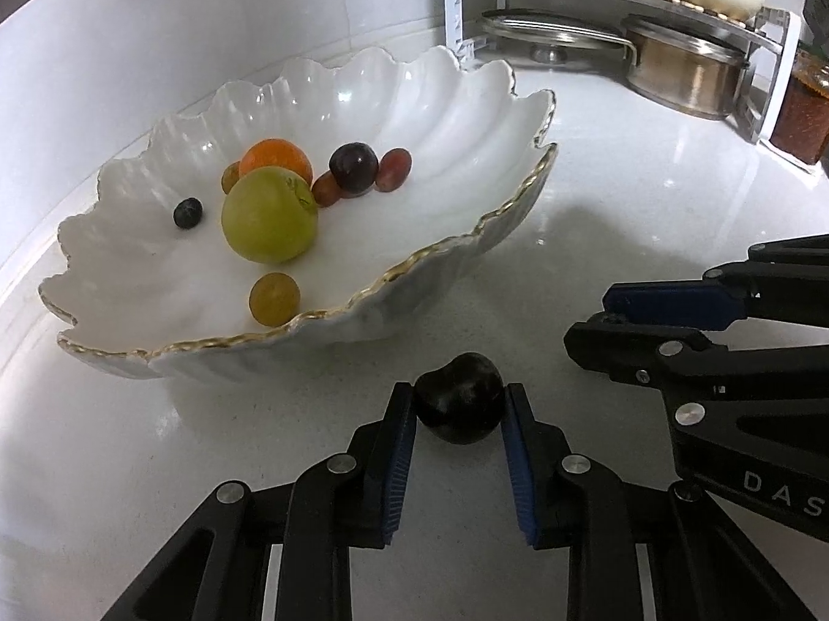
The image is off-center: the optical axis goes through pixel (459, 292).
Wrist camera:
quick one: x, y, z of the blueberry from the camera in metres? axes x forward, y left, z up.
(0.201, 0.180, 0.057)

Identify the green apple and give its position relative to the camera as x, y, z in metres, using the axes x forward, y left, z up.
(0.149, 0.083, 0.036)

how far is the dark plum from the camera along each axis (x forward, y left, z up)? give three numbers in metres.
(0.108, -0.001, -0.032)

